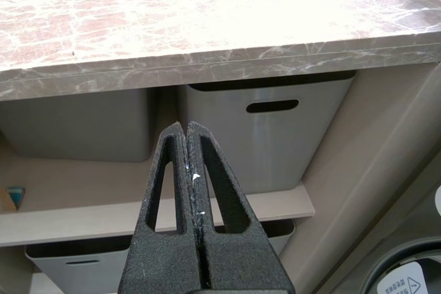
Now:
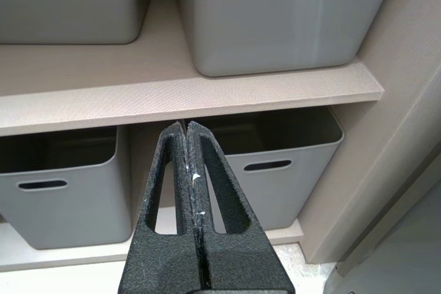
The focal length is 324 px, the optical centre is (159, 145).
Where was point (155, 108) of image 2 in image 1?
[163, 222]
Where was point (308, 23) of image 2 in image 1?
[263, 172]
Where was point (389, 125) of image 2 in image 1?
[320, 232]
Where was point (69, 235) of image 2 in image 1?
[96, 287]
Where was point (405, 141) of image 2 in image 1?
[331, 243]
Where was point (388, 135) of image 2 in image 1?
[320, 237]
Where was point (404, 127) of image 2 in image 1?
[328, 235]
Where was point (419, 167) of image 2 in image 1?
[344, 256]
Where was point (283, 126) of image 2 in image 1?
hidden
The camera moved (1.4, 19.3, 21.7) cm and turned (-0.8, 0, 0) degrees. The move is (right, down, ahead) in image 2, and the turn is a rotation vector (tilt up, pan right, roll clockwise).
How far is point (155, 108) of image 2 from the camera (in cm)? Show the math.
Same point in image 1: (163, 222)
Lens distortion: small
Corrected for the turn = (163, 222) rotated by (0.8, 0, 0) degrees = (163, 217)
Shift in y = 217 - 108 = 109 px
Pixels from centre = 217 - 145 = 72 px
Depth = (focal length · move down - pixels from centre · move ahead) / shift = (324 · 19.3 - 72 · 21.7) / 109 = (6253.2 - 1562.4) / 109 = 4690.8 / 109 = 43.0 cm
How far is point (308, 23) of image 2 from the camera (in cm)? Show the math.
Same point in image 1: (263, 172)
Lens distortion: small
Corrected for the turn = (263, 172) rotated by (0.8, 0, 0) degrees = (263, 167)
Shift in y = 167 - 23 = 144 px
Pixels from centre = 167 - 145 = 22 px
Depth = (focal length · move down - pixels from centre · move ahead) / shift = (324 · 19.3 - 22 · 21.7) / 144 = (6253.2 - 477.4) / 144 = 5775.8 / 144 = 40.1 cm
